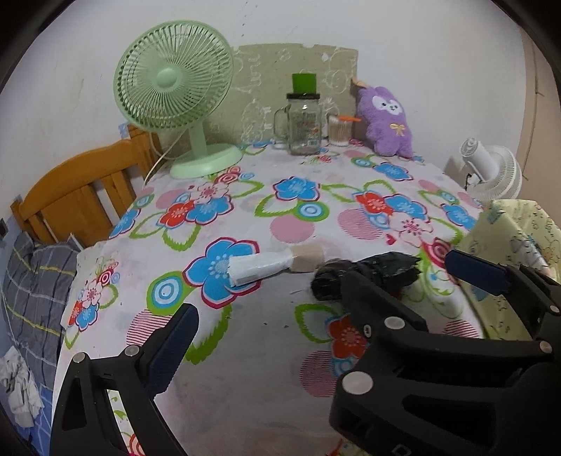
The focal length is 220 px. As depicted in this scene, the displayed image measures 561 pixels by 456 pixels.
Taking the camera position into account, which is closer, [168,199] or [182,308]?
[182,308]

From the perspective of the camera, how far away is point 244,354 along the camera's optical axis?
0.152 metres

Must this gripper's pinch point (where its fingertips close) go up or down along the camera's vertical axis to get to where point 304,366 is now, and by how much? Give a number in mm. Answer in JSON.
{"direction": "down", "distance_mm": 56}

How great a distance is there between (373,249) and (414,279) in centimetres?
6.7

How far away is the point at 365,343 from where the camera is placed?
0.498 ft

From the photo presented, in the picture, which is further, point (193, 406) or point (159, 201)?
point (159, 201)

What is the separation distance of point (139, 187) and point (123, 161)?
0.355 feet

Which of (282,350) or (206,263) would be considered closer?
(282,350)

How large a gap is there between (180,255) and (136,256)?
0.072 metres

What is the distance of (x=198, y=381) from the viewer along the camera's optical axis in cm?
13.3

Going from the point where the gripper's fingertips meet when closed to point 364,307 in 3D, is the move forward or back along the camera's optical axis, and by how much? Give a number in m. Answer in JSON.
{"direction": "back", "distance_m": 0.049}

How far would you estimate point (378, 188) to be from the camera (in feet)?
1.076

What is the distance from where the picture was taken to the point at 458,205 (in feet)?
0.968

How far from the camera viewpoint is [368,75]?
43.0 cm

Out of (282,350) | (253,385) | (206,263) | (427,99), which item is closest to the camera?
(253,385)

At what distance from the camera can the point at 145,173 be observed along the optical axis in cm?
49.0

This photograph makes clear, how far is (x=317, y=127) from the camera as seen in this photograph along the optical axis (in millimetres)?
407

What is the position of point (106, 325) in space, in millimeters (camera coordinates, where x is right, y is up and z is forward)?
(-190, -86, 161)

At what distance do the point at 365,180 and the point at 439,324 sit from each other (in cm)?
27.3

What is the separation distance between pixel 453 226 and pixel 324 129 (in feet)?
1.381

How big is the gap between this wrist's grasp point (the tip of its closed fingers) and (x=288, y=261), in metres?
0.069

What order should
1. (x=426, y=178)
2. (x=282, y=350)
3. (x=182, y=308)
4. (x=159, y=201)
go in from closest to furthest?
(x=182, y=308) → (x=282, y=350) → (x=159, y=201) → (x=426, y=178)

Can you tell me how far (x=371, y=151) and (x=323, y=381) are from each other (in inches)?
20.14

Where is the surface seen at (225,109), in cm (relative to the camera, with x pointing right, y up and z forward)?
(-14.8, 35.0, 46.6)

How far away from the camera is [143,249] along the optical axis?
24.6cm

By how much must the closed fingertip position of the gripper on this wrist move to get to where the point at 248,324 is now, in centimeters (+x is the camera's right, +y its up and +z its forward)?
(-2.8, -3.2, 4.1)

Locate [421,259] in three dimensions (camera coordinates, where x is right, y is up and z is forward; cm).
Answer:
(15.9, -1.7, 21.1)
